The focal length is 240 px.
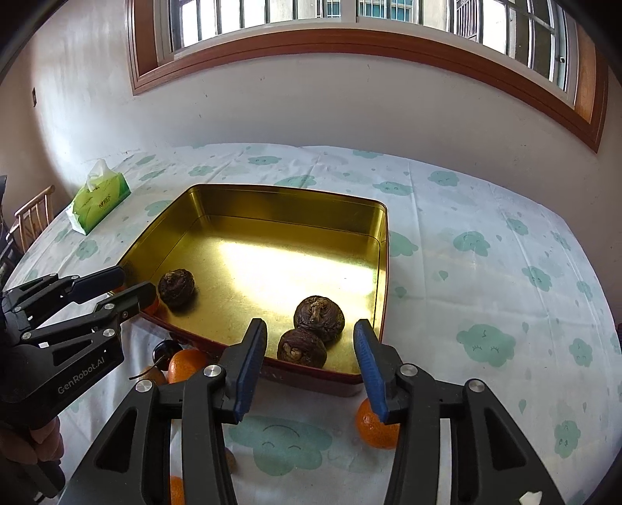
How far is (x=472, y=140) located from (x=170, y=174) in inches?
27.53

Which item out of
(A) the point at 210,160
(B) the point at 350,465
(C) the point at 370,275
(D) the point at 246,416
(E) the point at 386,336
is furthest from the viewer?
(A) the point at 210,160

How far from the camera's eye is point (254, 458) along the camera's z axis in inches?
4.70

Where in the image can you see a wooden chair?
[33, 217]

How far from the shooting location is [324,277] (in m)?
0.229

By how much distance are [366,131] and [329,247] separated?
1.366 ft

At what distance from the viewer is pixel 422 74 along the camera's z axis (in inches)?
14.25

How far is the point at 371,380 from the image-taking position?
0.263 feet

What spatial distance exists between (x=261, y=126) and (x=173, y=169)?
0.276 m

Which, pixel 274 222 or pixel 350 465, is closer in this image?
pixel 350 465

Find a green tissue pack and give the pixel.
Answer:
(101, 197)

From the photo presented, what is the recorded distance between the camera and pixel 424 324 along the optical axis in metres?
0.189

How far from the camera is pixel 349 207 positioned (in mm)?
243

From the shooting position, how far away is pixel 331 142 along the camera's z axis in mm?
558

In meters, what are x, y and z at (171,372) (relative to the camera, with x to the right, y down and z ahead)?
(-0.095, 0.075, 0.133)

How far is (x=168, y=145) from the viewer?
2.273 feet

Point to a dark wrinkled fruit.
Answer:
(177, 283)

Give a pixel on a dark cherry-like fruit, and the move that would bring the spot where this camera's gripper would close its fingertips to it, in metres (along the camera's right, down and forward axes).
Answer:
[165,350], offset (-0.111, 0.030, 0.022)

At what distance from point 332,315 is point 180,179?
0.400 m

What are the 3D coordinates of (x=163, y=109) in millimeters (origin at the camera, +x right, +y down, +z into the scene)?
(-508, -538, 588)

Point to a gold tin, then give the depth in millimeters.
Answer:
(288, 190), 249 millimeters

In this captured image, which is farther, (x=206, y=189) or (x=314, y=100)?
(x=314, y=100)
